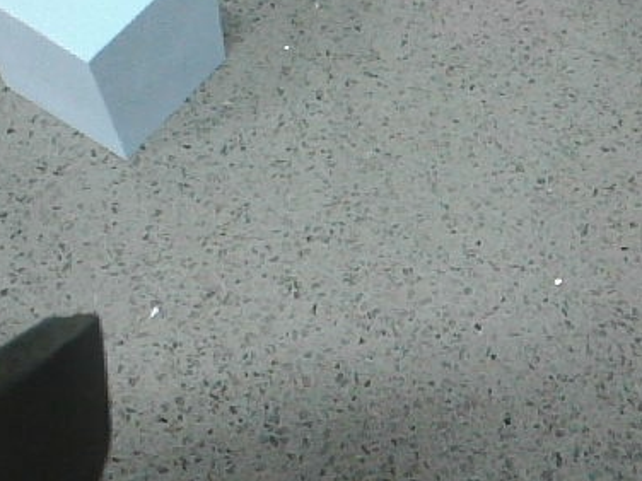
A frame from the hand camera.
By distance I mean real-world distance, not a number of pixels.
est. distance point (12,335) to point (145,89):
94 mm.
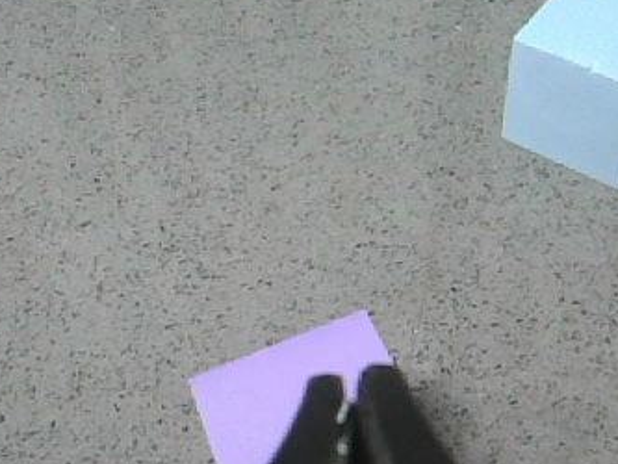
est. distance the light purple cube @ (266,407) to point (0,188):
207 mm.
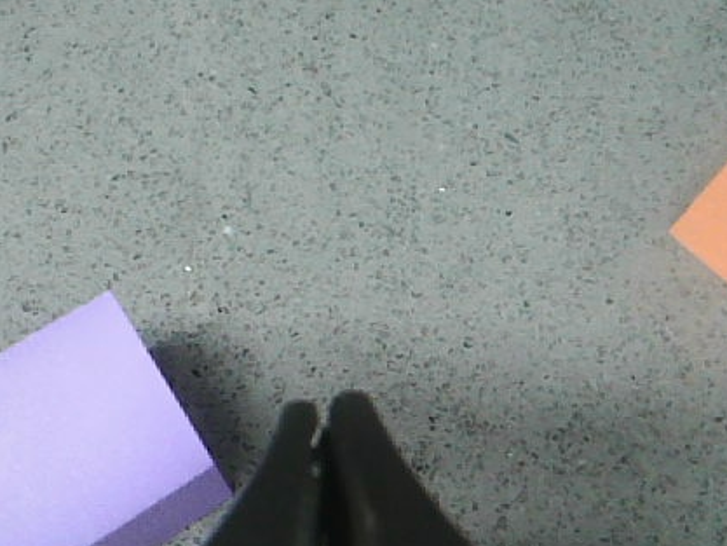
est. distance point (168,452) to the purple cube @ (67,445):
27 mm.
